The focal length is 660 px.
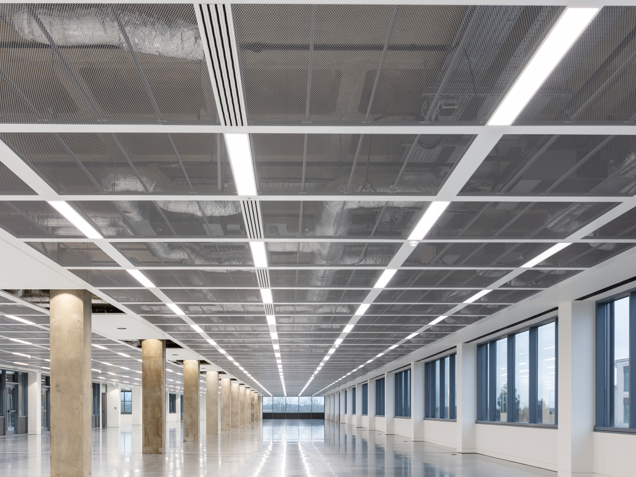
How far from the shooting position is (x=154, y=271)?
63.5ft

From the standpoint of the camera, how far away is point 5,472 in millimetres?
25343

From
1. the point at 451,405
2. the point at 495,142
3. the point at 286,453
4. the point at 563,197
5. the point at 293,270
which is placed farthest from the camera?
the point at 451,405

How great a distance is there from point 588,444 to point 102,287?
56.2 ft

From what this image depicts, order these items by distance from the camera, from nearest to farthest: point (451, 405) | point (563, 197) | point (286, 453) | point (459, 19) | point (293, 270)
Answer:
point (459, 19) < point (563, 197) < point (293, 270) < point (286, 453) < point (451, 405)

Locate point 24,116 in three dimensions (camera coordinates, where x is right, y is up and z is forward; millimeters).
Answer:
(-3937, 1638, 8783)

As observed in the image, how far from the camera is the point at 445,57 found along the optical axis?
24.9ft

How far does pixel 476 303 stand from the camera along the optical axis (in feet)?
83.1

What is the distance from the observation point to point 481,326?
31599mm

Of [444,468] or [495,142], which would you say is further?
[444,468]

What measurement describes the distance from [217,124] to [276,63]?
6.09 ft

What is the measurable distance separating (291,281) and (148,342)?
18.9 m

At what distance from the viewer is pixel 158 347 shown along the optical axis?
3757 centimetres

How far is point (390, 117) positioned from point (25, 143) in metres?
5.36

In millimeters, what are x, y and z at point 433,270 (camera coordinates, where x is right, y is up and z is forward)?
(3377, -931, 19430)

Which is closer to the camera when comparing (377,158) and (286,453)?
(377,158)

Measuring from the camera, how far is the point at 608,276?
19.6m

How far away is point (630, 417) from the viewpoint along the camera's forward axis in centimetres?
2040

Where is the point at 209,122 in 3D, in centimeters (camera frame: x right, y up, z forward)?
(-148, 160, 905)

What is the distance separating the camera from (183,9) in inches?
259

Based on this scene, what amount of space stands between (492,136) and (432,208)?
12.2 ft

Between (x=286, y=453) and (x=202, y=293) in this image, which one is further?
(x=286, y=453)

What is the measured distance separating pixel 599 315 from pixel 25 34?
21152 millimetres
